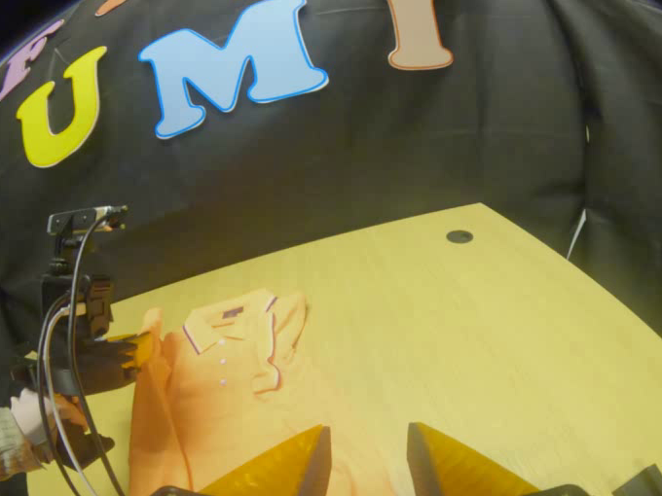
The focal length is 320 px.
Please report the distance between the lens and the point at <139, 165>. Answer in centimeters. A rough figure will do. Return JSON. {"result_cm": 57}
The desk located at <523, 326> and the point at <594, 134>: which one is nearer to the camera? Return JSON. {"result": "desk located at <523, 326>"}
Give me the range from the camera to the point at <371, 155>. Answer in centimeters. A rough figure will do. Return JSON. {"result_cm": 62}
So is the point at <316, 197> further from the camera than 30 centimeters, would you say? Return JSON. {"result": true}
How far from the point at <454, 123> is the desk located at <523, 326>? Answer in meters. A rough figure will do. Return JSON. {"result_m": 0.50}
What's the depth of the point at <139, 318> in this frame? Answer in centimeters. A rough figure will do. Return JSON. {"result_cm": 61}
